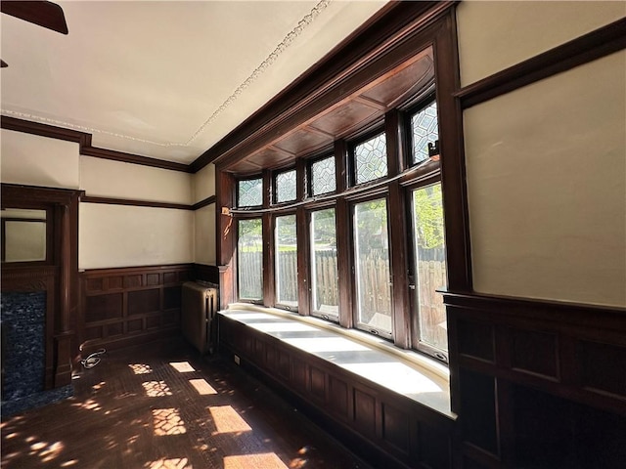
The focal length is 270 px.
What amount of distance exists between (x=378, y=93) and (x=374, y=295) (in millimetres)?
1734

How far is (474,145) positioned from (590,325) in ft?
2.99

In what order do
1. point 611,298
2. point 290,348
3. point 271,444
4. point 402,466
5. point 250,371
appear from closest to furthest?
1. point 611,298
2. point 402,466
3. point 271,444
4. point 290,348
5. point 250,371

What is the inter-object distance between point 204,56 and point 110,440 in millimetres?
3134

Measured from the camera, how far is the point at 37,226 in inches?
118

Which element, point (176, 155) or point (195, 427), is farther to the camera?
point (176, 155)

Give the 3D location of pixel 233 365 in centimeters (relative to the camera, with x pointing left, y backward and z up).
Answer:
(104, -356, -171)

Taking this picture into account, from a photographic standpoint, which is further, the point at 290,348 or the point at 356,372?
the point at 290,348

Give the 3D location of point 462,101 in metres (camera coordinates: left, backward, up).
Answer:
(-0.78, -1.44, 0.70)

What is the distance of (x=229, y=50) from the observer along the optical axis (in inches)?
80.8

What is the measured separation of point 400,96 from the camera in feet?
7.11

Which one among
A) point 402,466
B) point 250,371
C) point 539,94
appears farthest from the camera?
point 250,371

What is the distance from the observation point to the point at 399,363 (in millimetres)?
2045

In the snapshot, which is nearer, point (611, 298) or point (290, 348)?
point (611, 298)

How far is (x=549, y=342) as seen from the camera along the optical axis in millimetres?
1157

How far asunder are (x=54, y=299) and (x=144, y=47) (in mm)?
2819

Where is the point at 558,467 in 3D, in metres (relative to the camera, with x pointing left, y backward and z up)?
(-1.01, -1.13, -0.96)

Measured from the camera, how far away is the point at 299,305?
134 inches

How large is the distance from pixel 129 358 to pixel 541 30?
5147 millimetres

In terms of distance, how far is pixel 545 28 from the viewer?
1.16 meters

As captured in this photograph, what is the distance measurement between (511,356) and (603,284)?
18.4 inches

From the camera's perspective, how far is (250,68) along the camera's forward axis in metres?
2.29

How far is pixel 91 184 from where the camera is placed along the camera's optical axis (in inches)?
155
